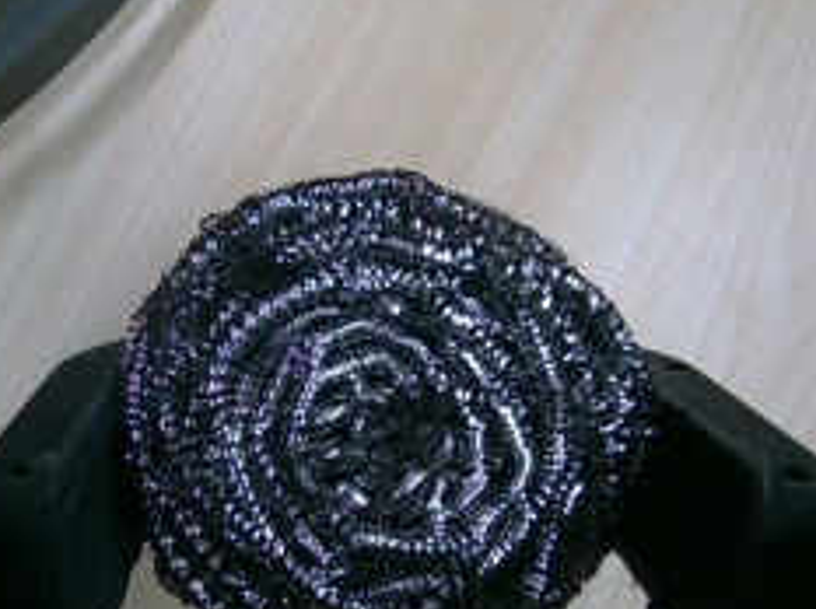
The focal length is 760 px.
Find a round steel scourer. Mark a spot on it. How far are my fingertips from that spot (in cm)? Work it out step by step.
Where the fingertips would meet: pixel (366, 397), depth ≈ 11.4 cm
Round steel scourer: pixel (390, 390), depth ≈ 7.7 cm
Ahead = object depth - fingertip depth = 7.7 - 11.4 = -3.7 cm
Right of the fingertips ≈ -0.1 cm
Down from the fingertips ≈ -0.3 cm
Distance = sqrt(ahead^2 + right^2 + down^2) = sqrt((-3.7)^2 + (-0.1)^2 + (-0.3)^2) = 3.7 cm
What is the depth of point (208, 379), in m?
0.08
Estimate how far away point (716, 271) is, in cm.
17.2
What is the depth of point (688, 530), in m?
0.08
